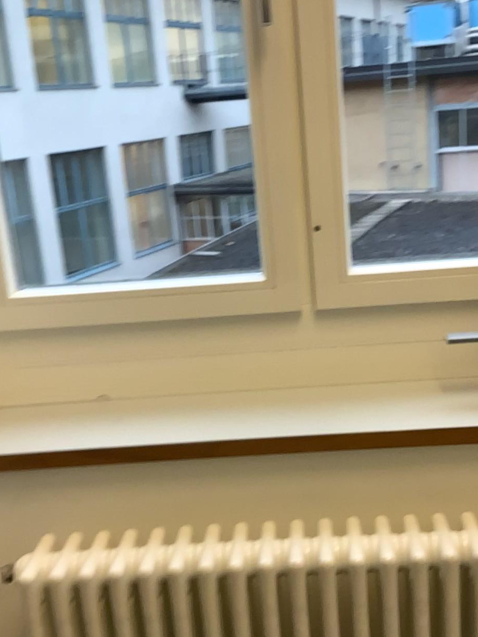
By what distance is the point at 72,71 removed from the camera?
13.0 ft

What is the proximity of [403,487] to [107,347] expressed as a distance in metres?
0.60

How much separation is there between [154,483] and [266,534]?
0.22 metres

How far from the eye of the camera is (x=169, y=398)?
1555mm

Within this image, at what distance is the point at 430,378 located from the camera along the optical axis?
1.53 meters

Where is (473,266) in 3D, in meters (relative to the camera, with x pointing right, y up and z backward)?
(0.42, 0.09, -1.47)

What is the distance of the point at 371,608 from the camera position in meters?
1.33

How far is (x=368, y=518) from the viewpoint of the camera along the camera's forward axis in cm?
136

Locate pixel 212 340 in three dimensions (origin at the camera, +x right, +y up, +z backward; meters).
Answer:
(-0.05, -0.04, -1.55)

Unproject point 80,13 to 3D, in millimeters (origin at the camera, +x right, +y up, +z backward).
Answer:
(-739, 1423, -3892)

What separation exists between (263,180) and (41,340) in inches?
20.3

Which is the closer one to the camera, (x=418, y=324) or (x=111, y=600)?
(x=111, y=600)

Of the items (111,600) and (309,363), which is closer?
(111,600)

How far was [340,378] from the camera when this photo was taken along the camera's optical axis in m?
1.54

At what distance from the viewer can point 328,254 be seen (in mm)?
1479

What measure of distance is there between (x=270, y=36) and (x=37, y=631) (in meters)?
1.03

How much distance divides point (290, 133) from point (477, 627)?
0.86 metres

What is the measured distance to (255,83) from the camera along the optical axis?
1398mm

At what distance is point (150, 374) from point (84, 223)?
2.74 metres

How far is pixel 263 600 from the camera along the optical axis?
128 centimetres
